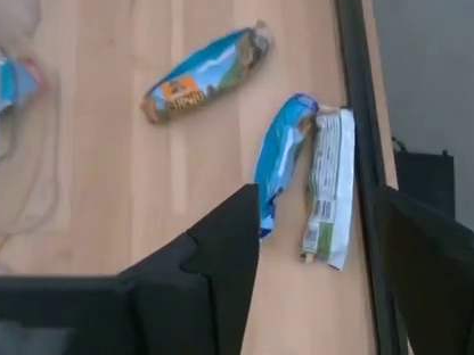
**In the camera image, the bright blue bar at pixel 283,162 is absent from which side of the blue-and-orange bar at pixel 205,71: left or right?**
left

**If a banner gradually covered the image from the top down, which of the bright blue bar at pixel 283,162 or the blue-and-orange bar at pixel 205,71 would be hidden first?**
the blue-and-orange bar

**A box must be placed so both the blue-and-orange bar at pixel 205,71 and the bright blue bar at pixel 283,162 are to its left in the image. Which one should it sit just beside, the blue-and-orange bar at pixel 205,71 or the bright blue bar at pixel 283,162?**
the bright blue bar

